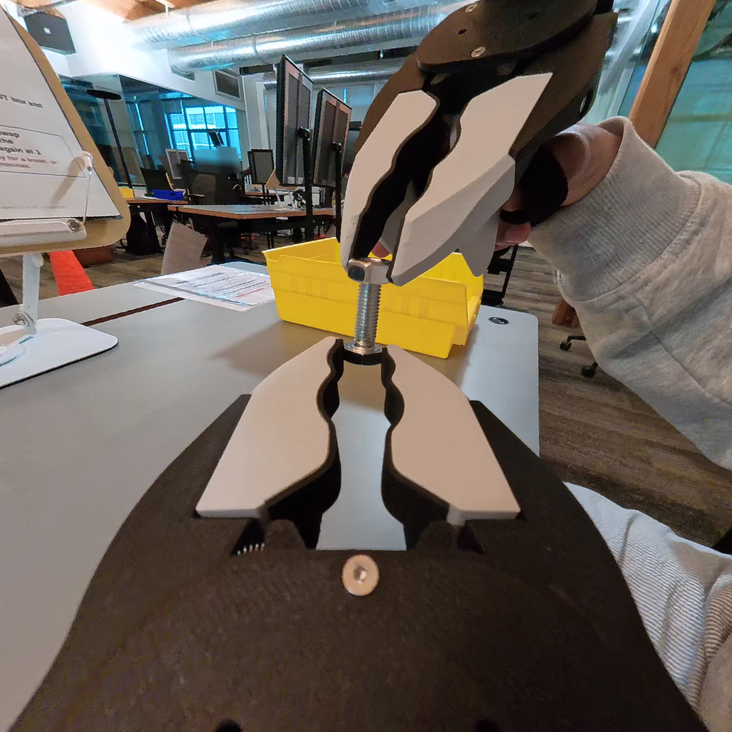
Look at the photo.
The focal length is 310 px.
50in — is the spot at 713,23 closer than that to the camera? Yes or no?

no

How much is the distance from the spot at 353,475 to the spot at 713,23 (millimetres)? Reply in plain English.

From the spot at 353,475 to the spot at 713,23 it is 6266mm.

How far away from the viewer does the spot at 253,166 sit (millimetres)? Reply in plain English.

The spot at 253,166 is at a depth of 3262mm.

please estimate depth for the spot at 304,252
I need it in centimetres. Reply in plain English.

From the viewpoint of this photo, the spot at 304,252 is 51.2cm away.

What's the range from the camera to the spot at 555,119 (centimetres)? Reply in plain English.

Relative to the camera, the spot at 555,119 sits at a depth of 10.4cm.

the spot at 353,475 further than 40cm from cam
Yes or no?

no

